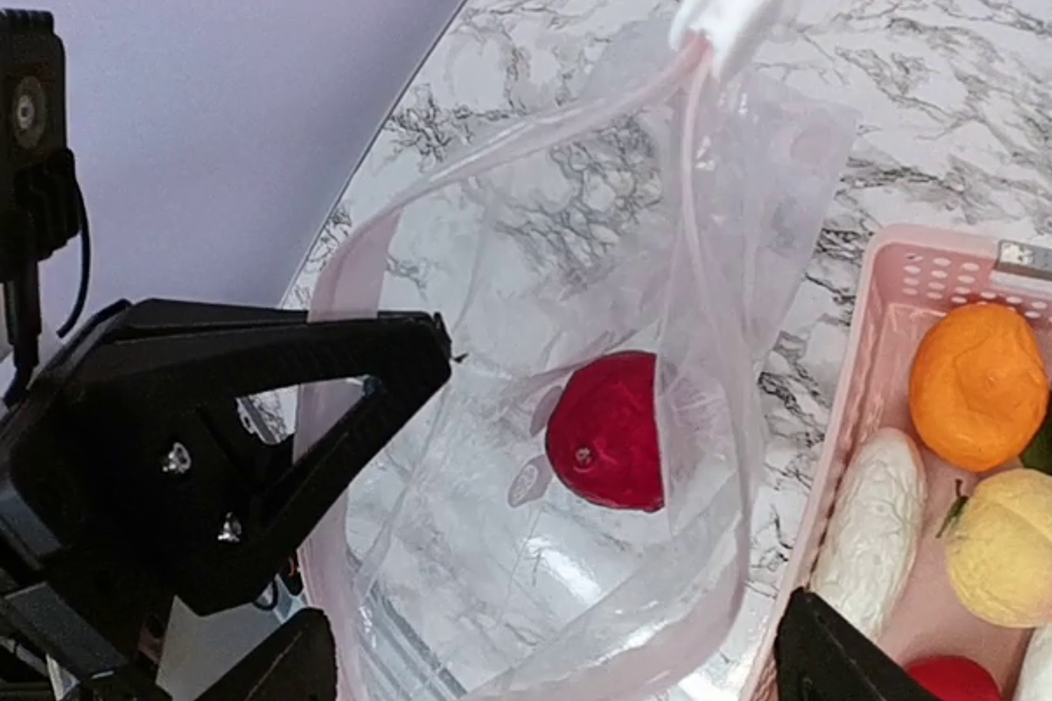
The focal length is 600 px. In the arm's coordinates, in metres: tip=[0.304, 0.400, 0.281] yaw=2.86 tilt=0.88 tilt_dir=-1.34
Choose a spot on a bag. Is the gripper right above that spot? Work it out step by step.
Bag: at (546, 535)
Spot straight below the gripper: (788, 538)
Gap right in the image ≈ -0.163 m
Gap up in the image ≈ 0.006 m
Image right, in the arm's axes = (cos(yaw), sin(yaw)) = (cos(2.86), sin(2.86)) = (-0.961, 0.278)
Image up, in the arm's axes = (-sin(yaw), cos(yaw)) = (-0.278, -0.961)
Move = gap right * image right + gap up * image up = -0.163 * (-0.961, 0.278) + 0.006 * (-0.278, -0.961) = (0.155, -0.051) m
New position = tip + move = (0.304, 0.400) + (0.155, -0.051) = (0.459, 0.349) m
Length of the move = sqrt(0.155^2 + (-0.051)^2) = 0.163 m
Lined up (within 0.02 m)? 0.163 >= 0.02, so no
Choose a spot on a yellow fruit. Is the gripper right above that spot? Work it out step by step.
Yellow fruit: at (1019, 539)
Spot straight below the gripper: (788, 538)
Gap right in the image ≈ 0.121 m
Gap up in the image ≈ -0.008 m
Image right, in the arm's axes = (cos(yaw), sin(yaw)) = (cos(2.86), sin(2.86)) = (-0.961, 0.278)
Image up, in the arm's axes = (-sin(yaw), cos(yaw)) = (-0.278, -0.961)
Move = gap right * image right + gap up * image up = 0.121 * (-0.961, 0.278) + (-0.008) * (-0.278, -0.961) = (-0.114, 0.041) m
New position = tip + move = (0.304, 0.400) + (-0.114, 0.041) = (0.190, 0.441) m
Length of the move = sqrt((-0.114)^2 + 0.041^2) = 0.121 m
Lined up (within 0.02 m)? 0.121 >= 0.02, so no
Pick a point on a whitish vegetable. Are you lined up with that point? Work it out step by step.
Whitish vegetable: at (867, 553)
Spot straight below the gripper: (788, 538)
Gap right in the image ≈ 0.048 m
Gap up in the image ≈ -0.007 m
Image right, in the arm's axes = (cos(yaw), sin(yaw)) = (cos(2.86), sin(2.86)) = (-0.961, 0.278)
Image up, in the arm's axes = (-sin(yaw), cos(yaw)) = (-0.278, -0.961)
Move = gap right * image right + gap up * image up = 0.048 * (-0.961, 0.278) + (-0.007) * (-0.278, -0.961) = (-0.044, 0.020) m
New position = tip + move = (0.304, 0.400) + (-0.044, 0.020) = (0.260, 0.420) m
Length of the move = sqrt((-0.044)^2 + 0.020^2) = 0.048 m
Lined up (within 0.02 m)? 0.048 >= 0.02, so no
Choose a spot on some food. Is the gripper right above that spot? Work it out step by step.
Food: at (975, 378)
Spot straight below the gripper: (788, 538)
Gap right in the image ≈ 0.110 m
Gap up in the image ≈ 0.069 m
Image right, in the arm's axes = (cos(yaw), sin(yaw)) = (cos(2.86), sin(2.86)) = (-0.961, 0.278)
Image up, in the arm's axes = (-sin(yaw), cos(yaw)) = (-0.278, -0.961)
Move = gap right * image right + gap up * image up = 0.110 * (-0.961, 0.278) + 0.069 * (-0.278, -0.961) = (-0.125, -0.036) m
New position = tip + move = (0.304, 0.400) + (-0.125, -0.036) = (0.179, 0.364) m
Length of the move = sqrt((-0.125)^2 + (-0.036)^2) = 0.130 m
Lined up (within 0.02 m)? 0.130 >= 0.02, so no
